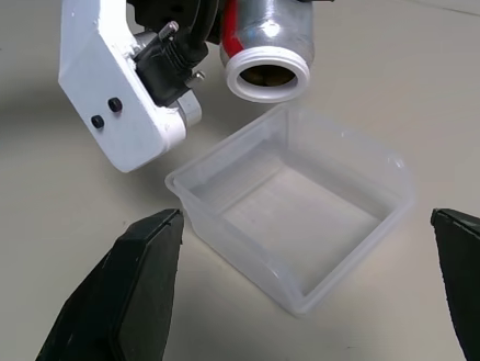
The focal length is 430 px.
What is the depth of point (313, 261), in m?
0.261
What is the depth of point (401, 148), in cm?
31.9
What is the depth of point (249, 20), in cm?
22.7
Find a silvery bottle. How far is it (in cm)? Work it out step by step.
Position in the image: (270, 25)
Endpoints: (222, 29), (312, 37)
Size in pixels = √((312 - 222)² + (37 - 29)²) = 90 px
Real size ≈ 5.1 cm
Distance = focal length × real size / size in pixels = 430 × 5.1 / 90 = 24.4 cm
